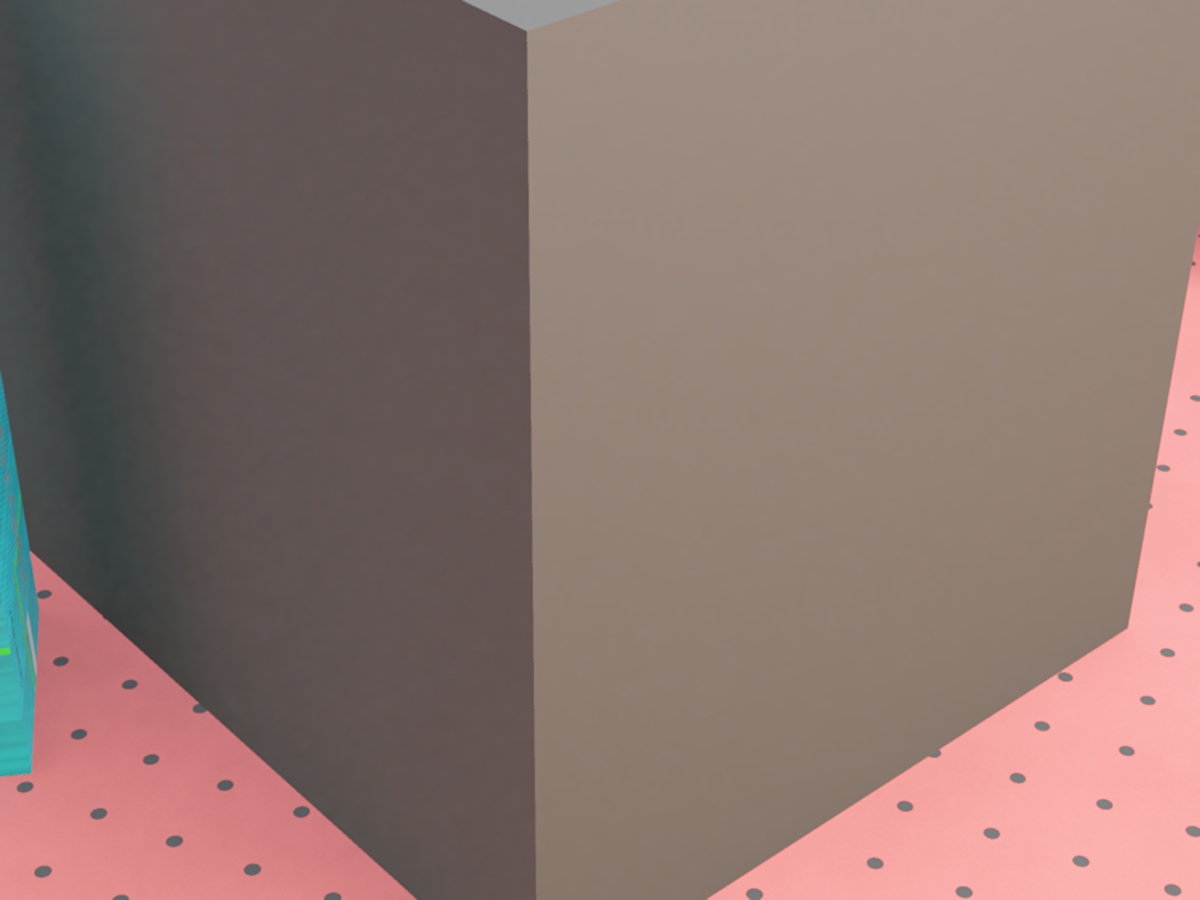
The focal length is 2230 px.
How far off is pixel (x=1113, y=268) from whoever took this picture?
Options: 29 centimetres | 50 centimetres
50 centimetres
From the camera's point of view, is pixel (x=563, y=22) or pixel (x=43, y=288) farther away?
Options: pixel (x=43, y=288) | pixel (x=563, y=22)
pixel (x=43, y=288)
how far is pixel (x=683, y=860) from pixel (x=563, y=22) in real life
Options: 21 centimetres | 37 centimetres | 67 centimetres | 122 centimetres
21 centimetres
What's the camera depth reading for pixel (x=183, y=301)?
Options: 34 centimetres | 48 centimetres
48 centimetres
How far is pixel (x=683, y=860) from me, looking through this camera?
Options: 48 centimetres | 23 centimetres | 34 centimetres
48 centimetres
